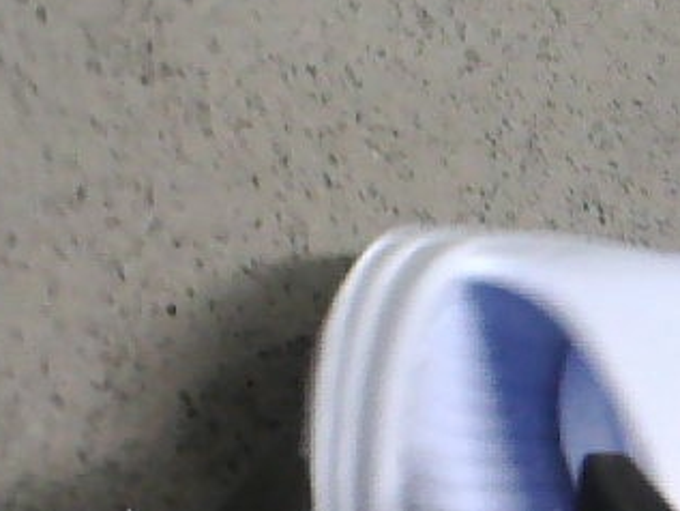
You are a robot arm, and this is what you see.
Looking at the spot at pixel 3,202 and the spot at pixel 621,157, the one further back is the spot at pixel 621,157.
The scene depth at the spot at pixel 595,147 is 28 cm.
Seen from the camera, of the spot at pixel 500,125 and the spot at pixel 65,486 the further one is the spot at pixel 500,125.
In camera coordinates, the spot at pixel 655,329 has a depth of 16 cm.
